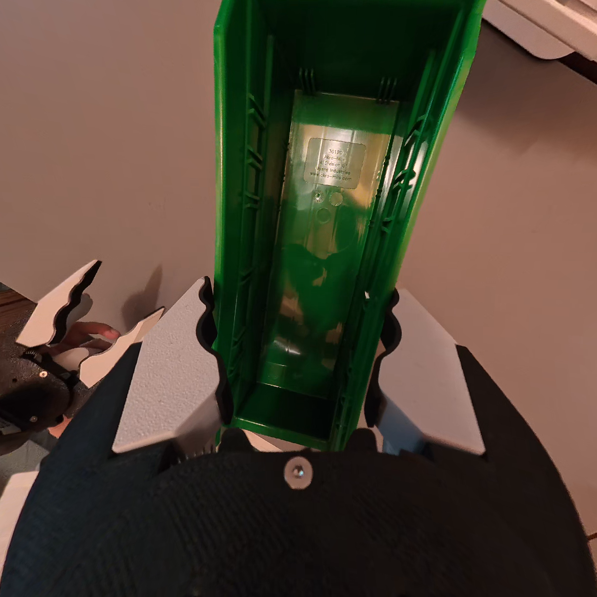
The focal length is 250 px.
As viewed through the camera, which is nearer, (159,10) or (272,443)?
(159,10)

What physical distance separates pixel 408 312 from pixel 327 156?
0.14 metres

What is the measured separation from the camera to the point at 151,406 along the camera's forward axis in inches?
2.58

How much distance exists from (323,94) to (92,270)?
27.3 cm

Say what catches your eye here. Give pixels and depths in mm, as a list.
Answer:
- narrow green plastic bin [326, 226]: 192 mm

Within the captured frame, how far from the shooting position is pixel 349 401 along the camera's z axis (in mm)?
160

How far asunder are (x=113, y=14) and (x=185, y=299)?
1.233 ft

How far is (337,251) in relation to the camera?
0.640 ft

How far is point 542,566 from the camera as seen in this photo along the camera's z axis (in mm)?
42

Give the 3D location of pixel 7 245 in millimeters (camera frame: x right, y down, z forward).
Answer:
(-470, -86, 405)

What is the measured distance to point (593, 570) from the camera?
0.138 feet

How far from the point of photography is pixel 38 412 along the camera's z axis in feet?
0.78

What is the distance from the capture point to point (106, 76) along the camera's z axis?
0.955 ft

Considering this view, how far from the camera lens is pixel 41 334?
0.24 meters

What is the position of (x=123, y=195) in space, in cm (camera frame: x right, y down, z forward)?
(-23.6, -13.9, 33.8)

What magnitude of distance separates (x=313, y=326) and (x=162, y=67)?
12.96 inches

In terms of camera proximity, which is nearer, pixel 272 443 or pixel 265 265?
pixel 265 265

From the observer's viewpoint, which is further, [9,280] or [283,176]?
[9,280]
